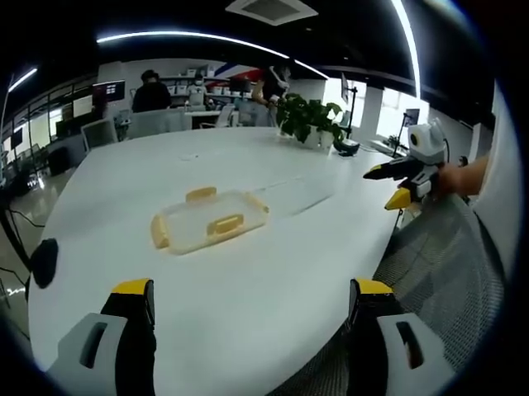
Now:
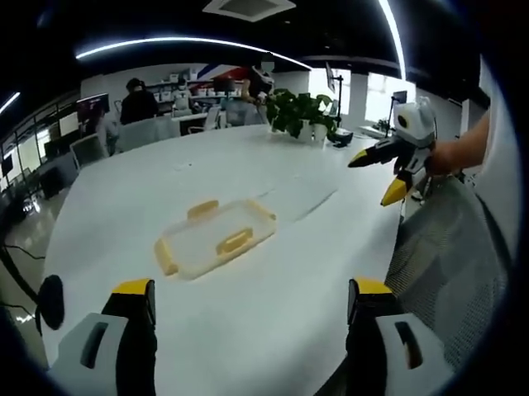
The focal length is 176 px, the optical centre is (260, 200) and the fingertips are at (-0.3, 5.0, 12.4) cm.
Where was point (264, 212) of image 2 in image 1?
[258, 204]
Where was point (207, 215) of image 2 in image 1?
[204, 200]
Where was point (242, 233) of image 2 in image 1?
[233, 218]
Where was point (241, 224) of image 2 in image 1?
[234, 211]
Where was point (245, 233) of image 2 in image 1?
[235, 219]
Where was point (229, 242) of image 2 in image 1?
[219, 225]
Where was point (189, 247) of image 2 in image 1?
[183, 226]
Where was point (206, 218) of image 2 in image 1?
[204, 203]
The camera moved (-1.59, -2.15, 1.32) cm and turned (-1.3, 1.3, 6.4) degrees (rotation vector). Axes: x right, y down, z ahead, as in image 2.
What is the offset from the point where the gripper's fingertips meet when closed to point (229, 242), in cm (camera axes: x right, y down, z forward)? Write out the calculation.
Same point in image 1: (219, 225)
Lens distortion: too large to triangulate
Depth by eye ≈ 22.4 cm
Right of the camera ≈ -4.1 cm
Down from the camera ≈ 5.6 cm
Offset = (right, down, depth) - fingertips = (-4.1, 5.6, 22.4) - (-0.3, 5.0, 12.4) = (-3.8, 0.6, 10.0) cm
Would the fingertips close on that exact spot? no
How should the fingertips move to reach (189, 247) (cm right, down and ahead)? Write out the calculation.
Same point in image 1: (183, 226)
Lens distortion: too large to triangulate
Depth by eye ≈ 24.8 cm
Right of the camera ≈ -11.0 cm
Down from the camera ≈ 7.3 cm
Offset = (right, down, depth) - fingertips = (-11.0, 7.3, 24.8) - (-0.3, 5.0, 12.4) = (-10.7, 2.3, 12.4) cm
Would the fingertips close on that exact spot? no
